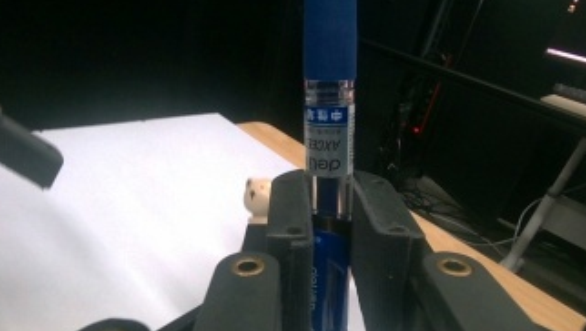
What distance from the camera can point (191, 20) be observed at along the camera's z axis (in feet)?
3.958

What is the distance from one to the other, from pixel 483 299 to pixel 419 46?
216.3 cm

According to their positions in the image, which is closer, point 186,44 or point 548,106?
point 548,106

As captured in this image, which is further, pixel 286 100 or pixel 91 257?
pixel 286 100

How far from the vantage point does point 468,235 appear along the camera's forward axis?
182.8 centimetres

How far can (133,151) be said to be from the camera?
1.506 feet

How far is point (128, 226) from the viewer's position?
1.119 feet

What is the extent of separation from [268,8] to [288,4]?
75 millimetres

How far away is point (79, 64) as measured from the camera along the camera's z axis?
3.362 feet

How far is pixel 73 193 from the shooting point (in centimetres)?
36.1

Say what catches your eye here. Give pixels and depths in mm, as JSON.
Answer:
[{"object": "blue pen", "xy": [328, 60], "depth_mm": 87}]

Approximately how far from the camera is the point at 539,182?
5.312ft

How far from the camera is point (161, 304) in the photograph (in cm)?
27.5

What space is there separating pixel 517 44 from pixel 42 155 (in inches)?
77.46

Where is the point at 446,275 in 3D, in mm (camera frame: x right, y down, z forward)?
(25, 18, 65)

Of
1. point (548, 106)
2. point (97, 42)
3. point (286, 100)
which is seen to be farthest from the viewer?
point (286, 100)

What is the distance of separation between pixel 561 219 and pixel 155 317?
1.636 m

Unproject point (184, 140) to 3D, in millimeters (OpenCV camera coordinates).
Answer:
(-141, -32, 514)
